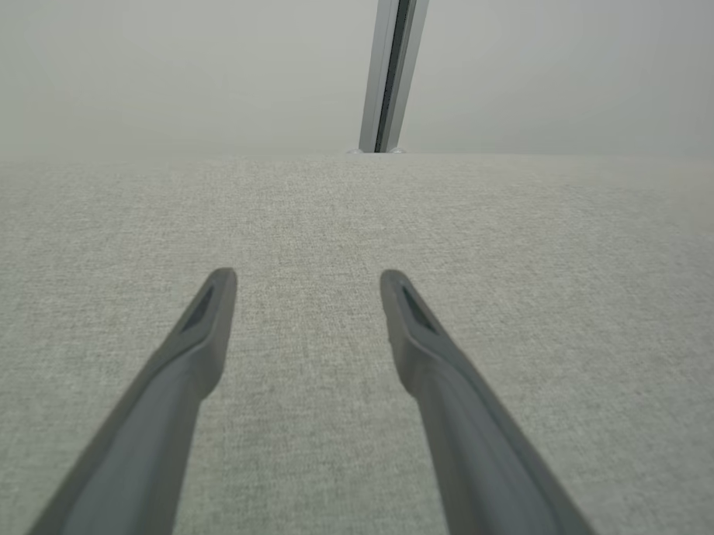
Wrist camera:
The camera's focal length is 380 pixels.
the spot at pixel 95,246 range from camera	18.8cm
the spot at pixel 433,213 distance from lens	24.2cm
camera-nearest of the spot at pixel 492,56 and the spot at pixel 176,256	The spot at pixel 176,256
